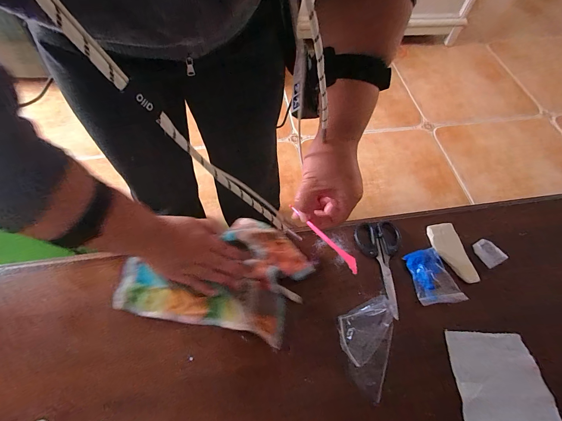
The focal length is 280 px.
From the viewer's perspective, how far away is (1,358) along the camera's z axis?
1.038ft

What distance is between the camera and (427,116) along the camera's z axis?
132.0 centimetres

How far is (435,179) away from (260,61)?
0.94 m

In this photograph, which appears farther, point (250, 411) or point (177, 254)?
point (177, 254)

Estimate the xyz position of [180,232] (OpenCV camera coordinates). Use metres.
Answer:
(-0.130, 0.028, 0.358)

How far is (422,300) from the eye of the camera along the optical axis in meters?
0.35

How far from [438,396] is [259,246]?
10.74 inches

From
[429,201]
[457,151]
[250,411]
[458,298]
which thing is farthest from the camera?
[457,151]

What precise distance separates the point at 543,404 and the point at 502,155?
3.854ft

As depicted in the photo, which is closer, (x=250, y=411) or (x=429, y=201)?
(x=250, y=411)

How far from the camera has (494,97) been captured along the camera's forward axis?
1.39 m

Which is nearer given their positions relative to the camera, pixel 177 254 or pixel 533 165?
pixel 177 254

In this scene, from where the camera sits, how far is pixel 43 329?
0.34 meters

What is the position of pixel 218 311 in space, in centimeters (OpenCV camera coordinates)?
(-7.7, 12.5, 34.1)

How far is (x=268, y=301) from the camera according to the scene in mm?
351

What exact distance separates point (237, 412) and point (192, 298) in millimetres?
134

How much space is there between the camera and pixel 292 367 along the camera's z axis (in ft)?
1.06

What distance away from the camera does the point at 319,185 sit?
0.28m

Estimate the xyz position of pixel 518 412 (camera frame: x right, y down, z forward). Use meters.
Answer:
(0.262, 0.223, 0.304)

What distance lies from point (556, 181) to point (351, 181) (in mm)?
1333

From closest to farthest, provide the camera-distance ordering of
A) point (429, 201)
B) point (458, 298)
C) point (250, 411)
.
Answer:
point (250, 411)
point (458, 298)
point (429, 201)

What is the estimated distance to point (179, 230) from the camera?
0.36 m

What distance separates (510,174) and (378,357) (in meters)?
1.18
